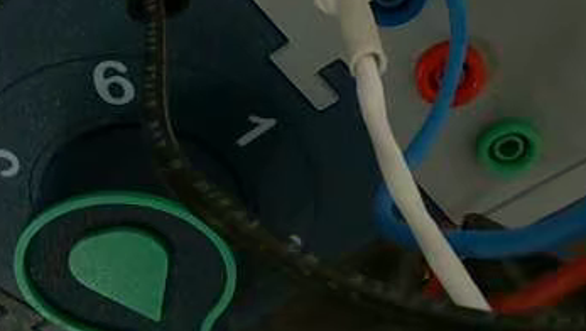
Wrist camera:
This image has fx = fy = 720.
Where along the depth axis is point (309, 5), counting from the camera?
0.130 metres
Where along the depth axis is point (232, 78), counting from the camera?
0.141 metres
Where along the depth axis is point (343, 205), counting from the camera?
0.161 metres
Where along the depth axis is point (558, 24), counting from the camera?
0.130 metres
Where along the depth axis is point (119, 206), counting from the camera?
0.136 metres
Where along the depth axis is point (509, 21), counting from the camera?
0.130 metres
